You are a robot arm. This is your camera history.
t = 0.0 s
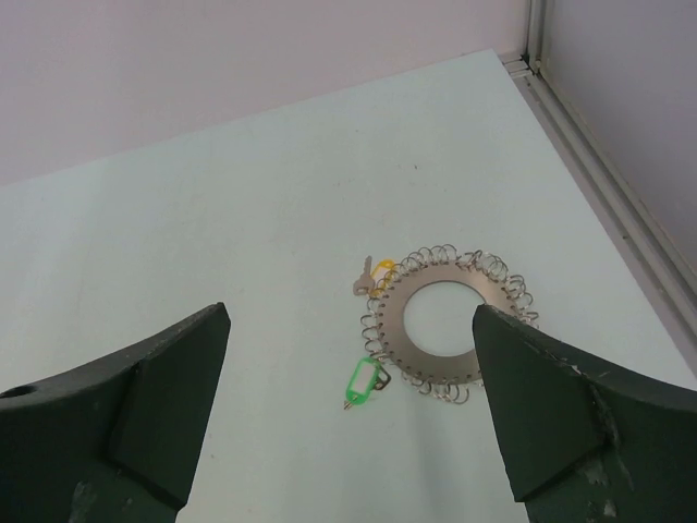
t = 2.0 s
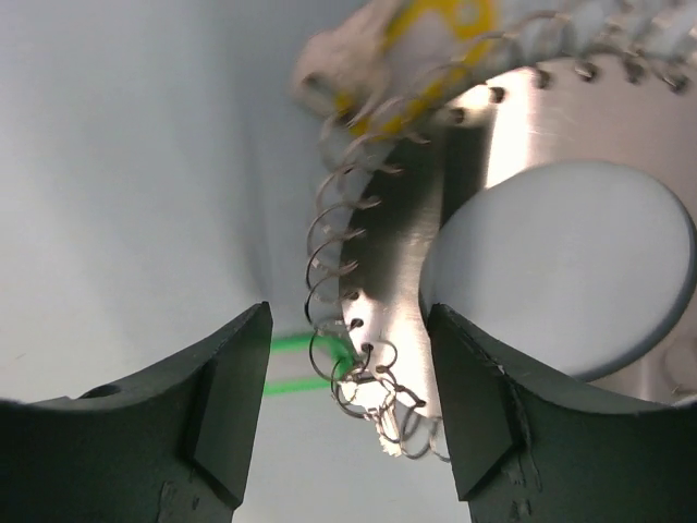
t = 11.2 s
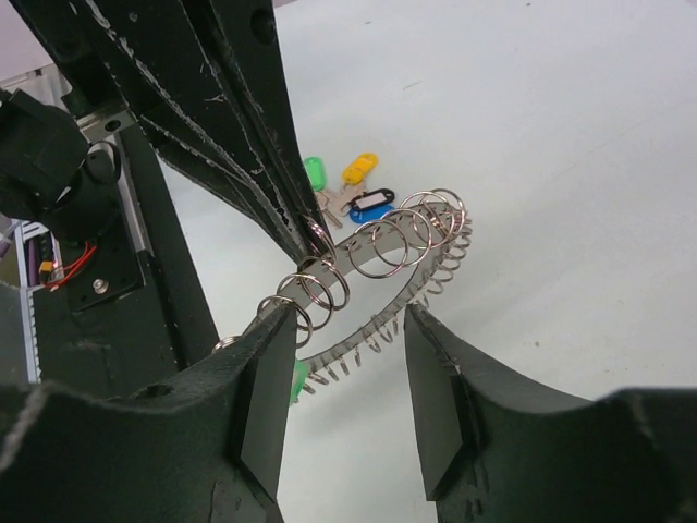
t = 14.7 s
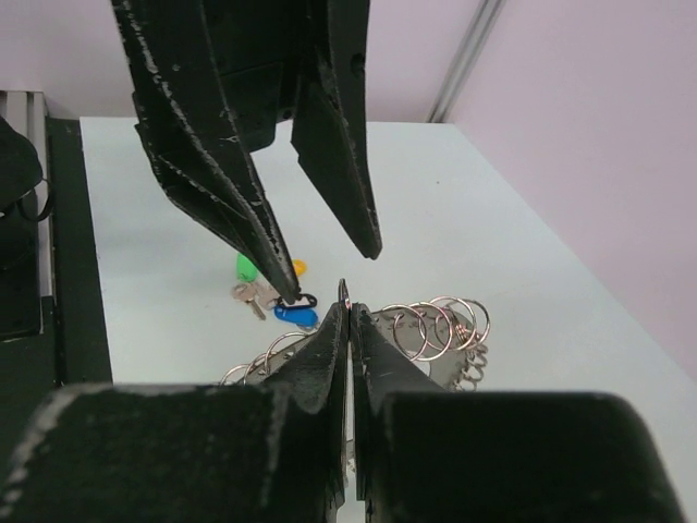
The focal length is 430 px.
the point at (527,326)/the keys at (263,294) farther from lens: point at (527,326)
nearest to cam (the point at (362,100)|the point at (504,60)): point at (362,100)
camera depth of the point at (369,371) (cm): 8.8
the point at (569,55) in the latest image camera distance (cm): 66.3
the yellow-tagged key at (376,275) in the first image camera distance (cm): 46.6
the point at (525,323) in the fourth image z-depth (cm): 56.4
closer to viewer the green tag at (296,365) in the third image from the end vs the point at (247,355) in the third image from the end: point at (247,355) in the third image from the end
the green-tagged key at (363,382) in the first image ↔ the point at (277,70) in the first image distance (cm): 51.3
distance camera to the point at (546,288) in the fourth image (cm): 62.4
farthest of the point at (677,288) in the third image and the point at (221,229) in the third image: point at (221,229) in the third image
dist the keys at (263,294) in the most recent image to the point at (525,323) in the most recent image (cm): 34.4
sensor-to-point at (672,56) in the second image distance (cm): 10.7
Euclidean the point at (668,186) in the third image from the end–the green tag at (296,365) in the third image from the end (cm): 13.7
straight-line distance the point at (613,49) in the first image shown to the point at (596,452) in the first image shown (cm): 57.5
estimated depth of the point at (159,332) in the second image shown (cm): 16.7
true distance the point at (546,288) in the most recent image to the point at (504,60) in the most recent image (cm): 42.8
